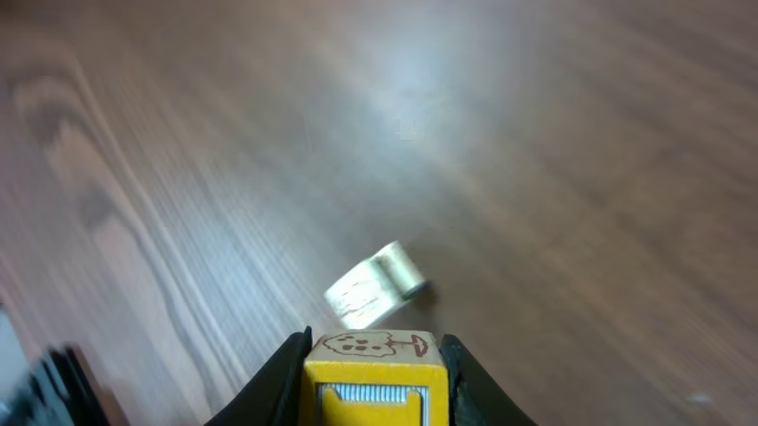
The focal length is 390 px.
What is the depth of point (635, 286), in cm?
21.7
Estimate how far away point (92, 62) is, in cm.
41.3
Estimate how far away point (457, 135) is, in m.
0.264
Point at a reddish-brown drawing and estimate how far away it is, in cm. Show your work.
Position in the image: (361, 343)
Edges: (322, 344), (428, 344)
Apparent size = 428 - 322 = 106 px
Physical size: about 2.5 cm
Distance from the camera = focal length * physical size / apparent size = 390 * 2.5 / 106 = 9.2 cm
